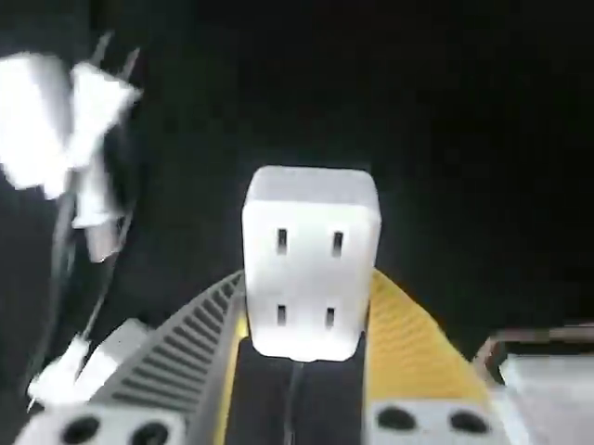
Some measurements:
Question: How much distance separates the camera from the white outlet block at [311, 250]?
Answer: 10.8 centimeters.

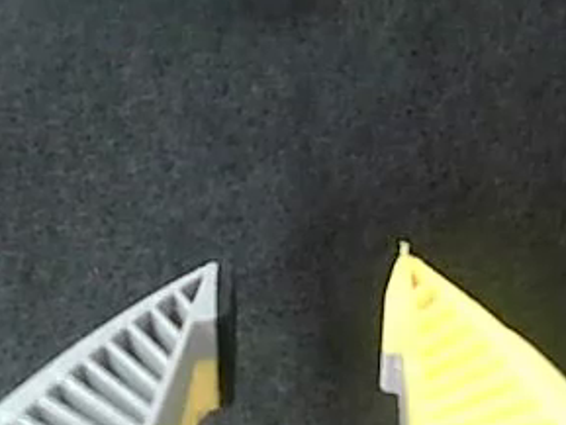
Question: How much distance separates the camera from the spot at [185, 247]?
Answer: 18.0 centimeters.

